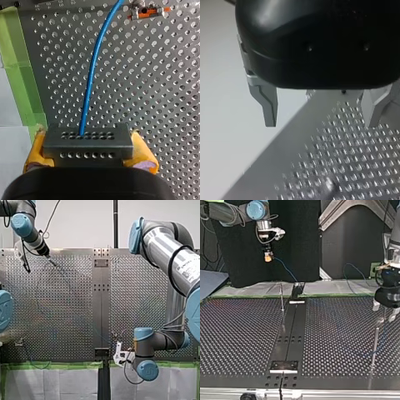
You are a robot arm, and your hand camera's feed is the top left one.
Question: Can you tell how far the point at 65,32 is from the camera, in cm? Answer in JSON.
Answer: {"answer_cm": 41.9}

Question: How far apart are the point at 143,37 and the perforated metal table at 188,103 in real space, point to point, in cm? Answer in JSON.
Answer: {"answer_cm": 14.4}

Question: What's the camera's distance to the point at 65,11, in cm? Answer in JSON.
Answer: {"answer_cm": 40.6}

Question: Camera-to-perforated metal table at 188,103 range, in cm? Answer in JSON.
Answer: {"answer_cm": 45.3}

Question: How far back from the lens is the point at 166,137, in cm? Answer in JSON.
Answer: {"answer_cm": 47.9}

